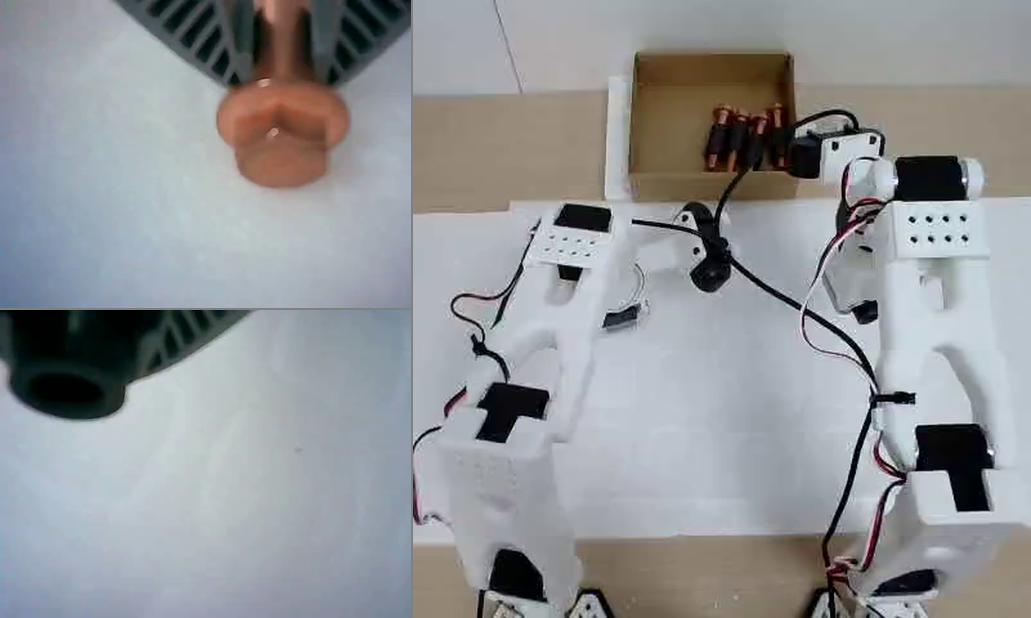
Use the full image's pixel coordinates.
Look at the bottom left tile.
What's the camera depth reading for the spot at (98,494) (cm)? Leave out the unit.
=> 23.6
Work out how far the spot at (322,321) is from the spot at (314,323). Use cm. Leave out the unit.
=> 0.5
Given the spot at (378,526) and the spot at (314,323), return the one closer to the camera.
=> spot at (314,323)
please estimate depth for the spot at (40,514)
Use cm. Leave out the unit.
=> 24.4
The spot at (385,336) — depth (cm)? Leave out the unit.
=> 19.0
